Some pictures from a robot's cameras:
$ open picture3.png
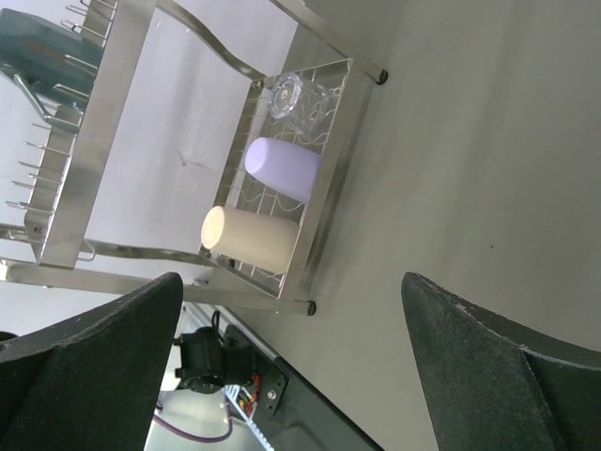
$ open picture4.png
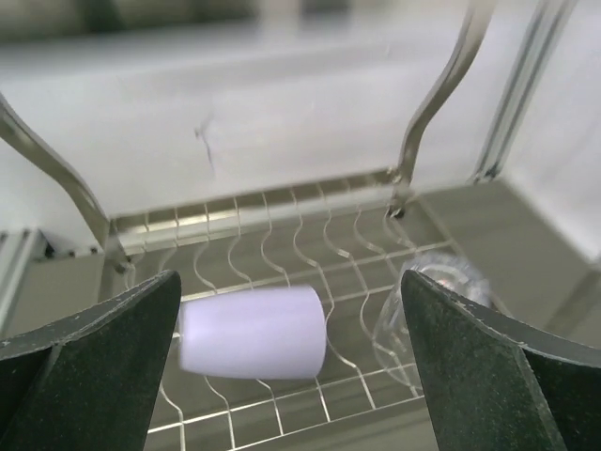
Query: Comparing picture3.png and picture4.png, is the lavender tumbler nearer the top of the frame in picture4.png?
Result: no
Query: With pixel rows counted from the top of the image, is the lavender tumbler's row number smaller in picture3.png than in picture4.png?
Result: yes
